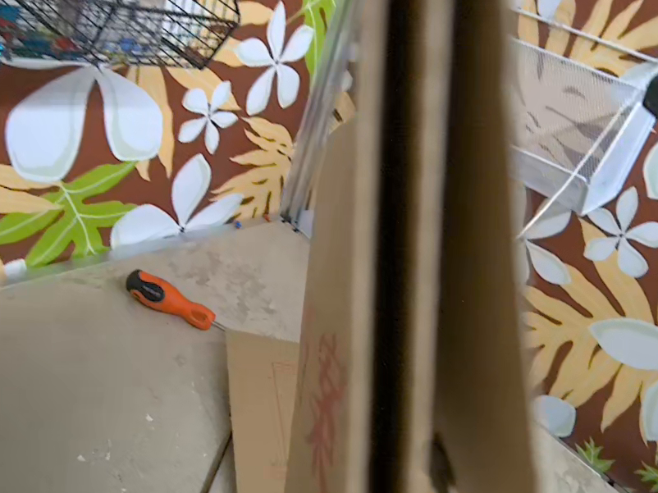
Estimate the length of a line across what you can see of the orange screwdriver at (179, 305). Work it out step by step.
Actual size: about 11.1 cm
Edges: (127, 279), (215, 323)
Apparent size = sqrt((215 - 127)^2 + (323 - 279)^2) = 98 px
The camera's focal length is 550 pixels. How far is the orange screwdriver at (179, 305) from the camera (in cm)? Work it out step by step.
Distance = focal length * actual size / apparent size = 550 * 11.1 / 98 = 62.3 cm
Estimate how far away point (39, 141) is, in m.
0.590
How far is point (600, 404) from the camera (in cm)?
76.3
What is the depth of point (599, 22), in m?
0.634
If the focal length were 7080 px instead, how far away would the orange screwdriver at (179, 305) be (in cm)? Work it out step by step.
Distance = focal length * actual size / apparent size = 7080 * 11.1 / 98 = 801.9 cm
